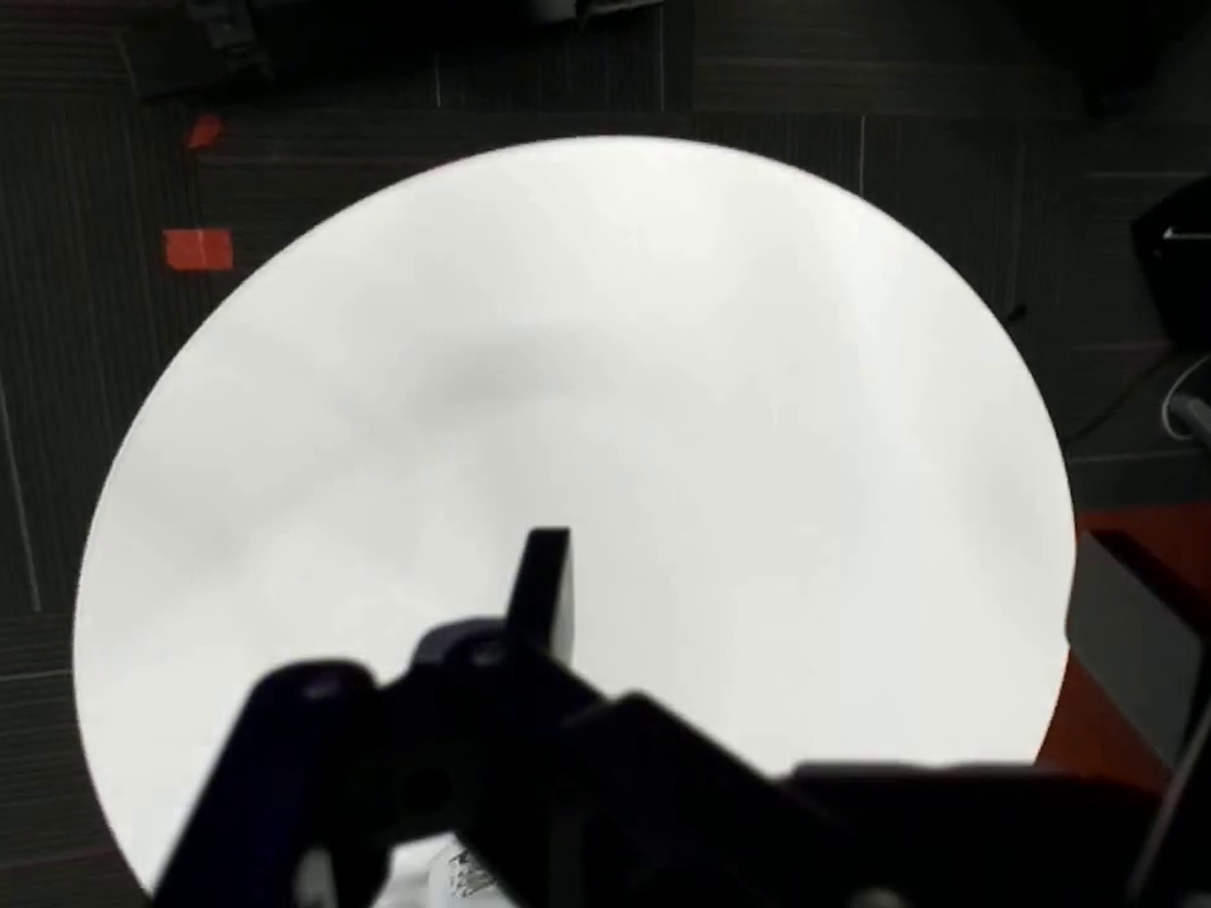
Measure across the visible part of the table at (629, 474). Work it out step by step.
True size ≈ 55.7 cm
Edges: (84, 556), (1047, 412)
Size in pixels = sqrt((1047 - 84)^2 + (556 - 412)^2) = 974 px
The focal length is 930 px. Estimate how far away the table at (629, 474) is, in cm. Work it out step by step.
Distance from the camera = focal length * true size / size in pixels = 930 * 55.7 / 974 = 53.2 cm
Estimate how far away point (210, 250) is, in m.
1.109
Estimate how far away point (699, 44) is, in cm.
122.3
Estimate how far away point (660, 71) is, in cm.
121.3
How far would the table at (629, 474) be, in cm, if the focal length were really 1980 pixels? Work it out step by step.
Distance from the camera = focal length * true size / size in pixels = 1980 * 55.7 / 974 = 113.2 cm
